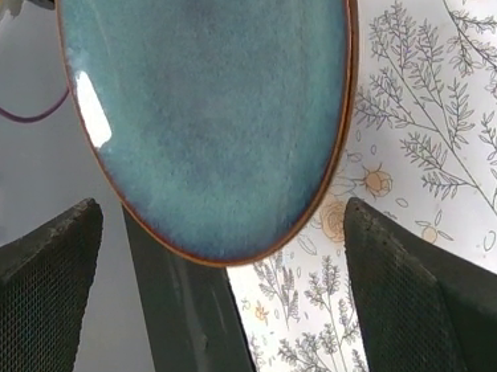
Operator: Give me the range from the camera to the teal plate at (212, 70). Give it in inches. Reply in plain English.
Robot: The distance from the camera to the teal plate at (212, 70) comes out to 9.1 inches.
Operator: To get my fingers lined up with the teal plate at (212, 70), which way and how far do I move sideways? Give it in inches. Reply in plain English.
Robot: The lateral shift required before the jaws line up with the teal plate at (212, 70) is 0.2 inches left.
